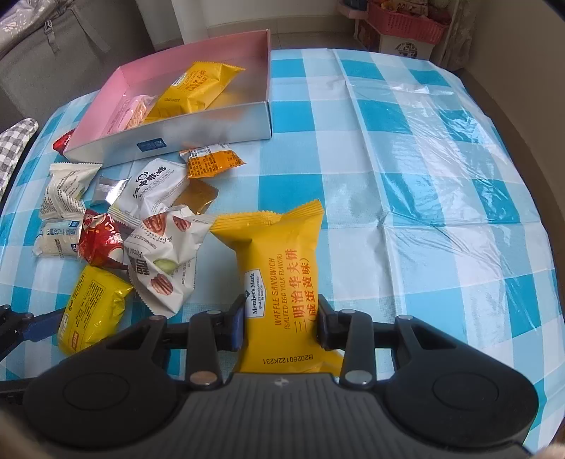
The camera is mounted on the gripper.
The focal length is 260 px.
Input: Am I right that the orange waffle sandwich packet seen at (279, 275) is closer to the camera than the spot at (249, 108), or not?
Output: yes
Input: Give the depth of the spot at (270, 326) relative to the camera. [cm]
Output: About 11.2 centimeters from the camera.
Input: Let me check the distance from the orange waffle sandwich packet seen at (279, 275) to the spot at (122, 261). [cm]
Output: Straight line: 13.8 centimeters.
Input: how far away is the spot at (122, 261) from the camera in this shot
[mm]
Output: Maybe 181 millimeters.
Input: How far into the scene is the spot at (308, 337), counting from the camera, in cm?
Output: It's roughly 11.1 centimeters from the lens.
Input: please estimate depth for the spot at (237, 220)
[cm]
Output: The spot at (237, 220) sits about 14.0 centimeters away.
